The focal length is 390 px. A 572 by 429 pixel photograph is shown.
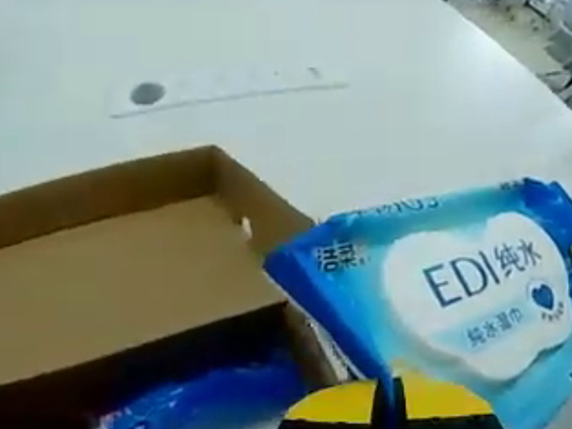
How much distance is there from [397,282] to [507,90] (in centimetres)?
57.9

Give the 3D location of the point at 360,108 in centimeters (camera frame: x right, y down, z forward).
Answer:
(8.6, -12.6, 44.0)

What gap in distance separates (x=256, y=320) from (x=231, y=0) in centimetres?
58.0

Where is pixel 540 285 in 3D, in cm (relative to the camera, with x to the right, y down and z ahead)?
(11.5, 3.4, 14.7)

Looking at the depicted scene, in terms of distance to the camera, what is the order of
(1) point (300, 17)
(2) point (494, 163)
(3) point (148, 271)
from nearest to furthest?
(3) point (148, 271), (2) point (494, 163), (1) point (300, 17)

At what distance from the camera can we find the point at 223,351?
7.61 inches

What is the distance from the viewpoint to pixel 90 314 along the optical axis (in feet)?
0.600

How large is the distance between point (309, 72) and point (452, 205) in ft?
1.198

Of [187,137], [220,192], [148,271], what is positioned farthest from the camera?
[187,137]

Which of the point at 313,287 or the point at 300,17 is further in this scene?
the point at 300,17

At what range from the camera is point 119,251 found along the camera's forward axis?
24.0cm

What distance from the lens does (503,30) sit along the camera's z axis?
294.6 cm

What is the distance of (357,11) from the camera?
63.1 centimetres

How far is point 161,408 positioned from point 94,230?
0.483 ft

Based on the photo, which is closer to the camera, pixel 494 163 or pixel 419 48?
pixel 494 163

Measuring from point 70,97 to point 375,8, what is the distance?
568 millimetres

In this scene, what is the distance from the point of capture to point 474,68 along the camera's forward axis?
22.54 inches

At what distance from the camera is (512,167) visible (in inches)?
16.45

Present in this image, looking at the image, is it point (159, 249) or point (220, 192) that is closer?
point (159, 249)

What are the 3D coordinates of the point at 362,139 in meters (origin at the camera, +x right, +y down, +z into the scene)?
(0.081, -0.081, 0.404)

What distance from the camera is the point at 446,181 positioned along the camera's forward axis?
1.252 ft

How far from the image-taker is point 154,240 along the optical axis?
25.1 centimetres

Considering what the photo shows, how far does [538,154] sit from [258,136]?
377mm
